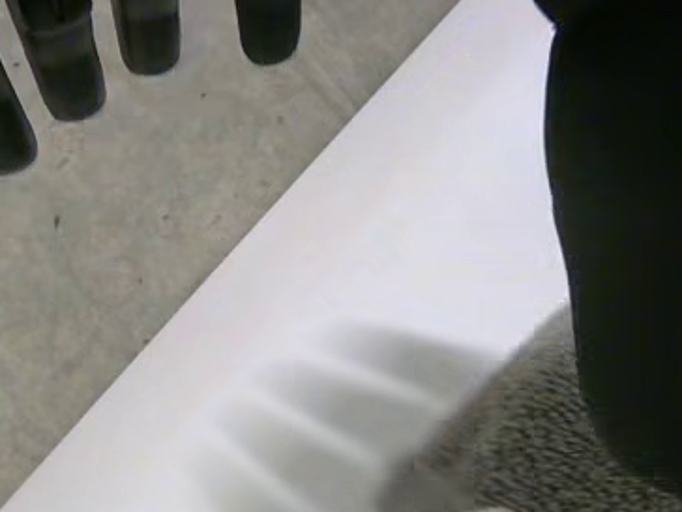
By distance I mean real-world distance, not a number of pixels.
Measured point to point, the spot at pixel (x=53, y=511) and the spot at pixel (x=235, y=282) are 17 centimetres apart.
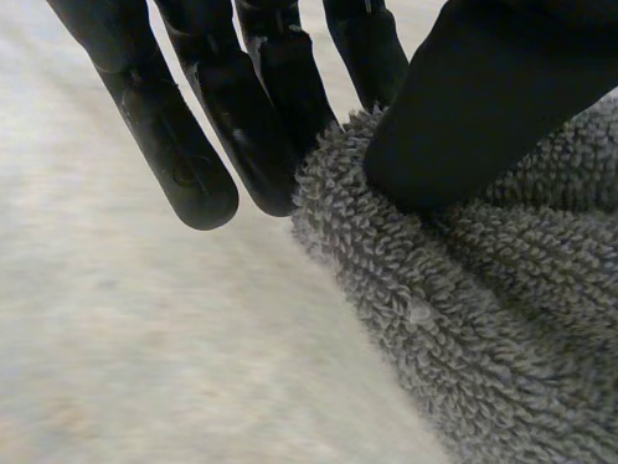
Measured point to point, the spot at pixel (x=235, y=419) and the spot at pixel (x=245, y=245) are 20 centimetres apart.
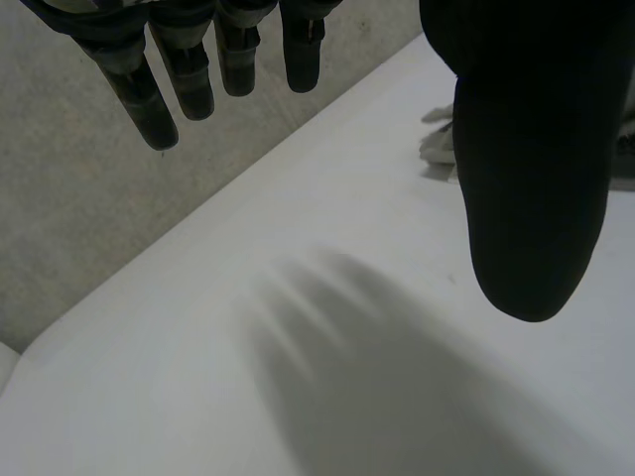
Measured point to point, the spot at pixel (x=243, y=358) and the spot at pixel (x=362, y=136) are 32 centimetres apart.
